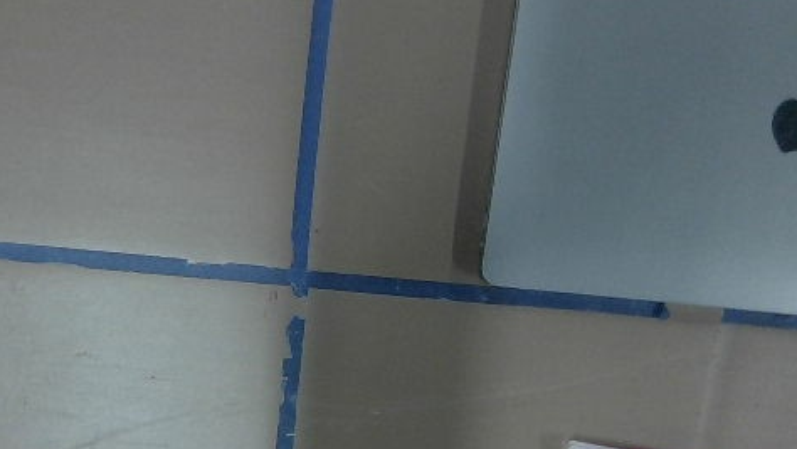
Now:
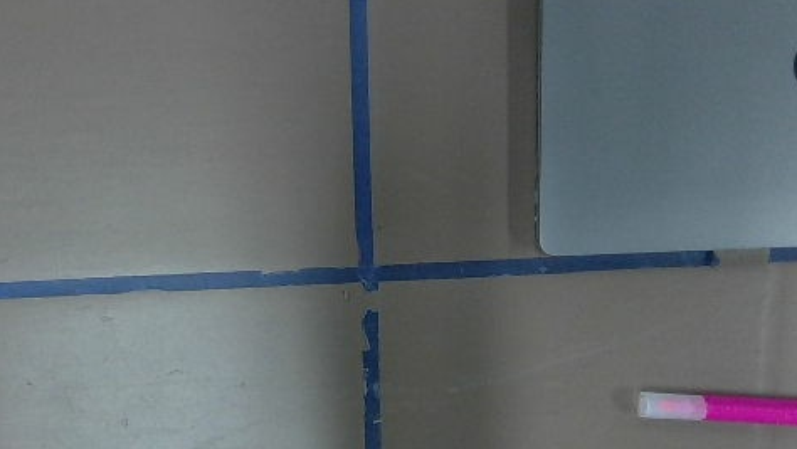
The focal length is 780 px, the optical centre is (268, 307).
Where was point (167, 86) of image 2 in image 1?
[110, 49]
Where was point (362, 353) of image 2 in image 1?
[283, 361]
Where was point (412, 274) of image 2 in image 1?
[347, 285]
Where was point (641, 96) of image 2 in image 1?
[610, 128]
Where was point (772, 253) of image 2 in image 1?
[726, 313]
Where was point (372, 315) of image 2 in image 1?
[298, 322]
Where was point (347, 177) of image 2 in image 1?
[290, 172]
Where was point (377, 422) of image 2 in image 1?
[291, 436]
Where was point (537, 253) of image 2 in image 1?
[479, 280]
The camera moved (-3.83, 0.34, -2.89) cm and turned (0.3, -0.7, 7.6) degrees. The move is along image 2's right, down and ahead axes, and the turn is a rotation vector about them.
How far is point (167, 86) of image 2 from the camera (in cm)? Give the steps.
Same point in image 1: (110, 49)
Lens distortion: small
Corrected for the turn = (110, 49) rotated by (-0.3, 0.7, -7.6) degrees = (88, 77)
Disparity in x = 88 - 167 = -79 px
Pixels from centre = 88 - 268 = -180 px
Depth = (focal length * move right - pixels from centre * move ahead) / disparity = (780 * (-3.83) - (-180) * (-2.89)) / (-79) = (-2987.4 - 520.2) / (-79) = -3507.6 / (-79) = 44.4 cm
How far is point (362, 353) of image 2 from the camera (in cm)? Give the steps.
Same point in image 1: (283, 361)
Lens distortion: small
Corrected for the turn = (283, 361) rotated by (-0.3, 0.7, -7.6) degrees = (300, 362)
Disparity in x = 300 - 362 = -62 px
Pixels from centre = 300 - 268 = 32 px
Depth = (focal length * move right - pixels from centre * move ahead) / disparity = (780 * (-3.83) - 32 * (-2.89)) / (-62) = (-2987.4 - (-92.48)) / (-62) = -2894.92 / (-62) = 46.7 cm
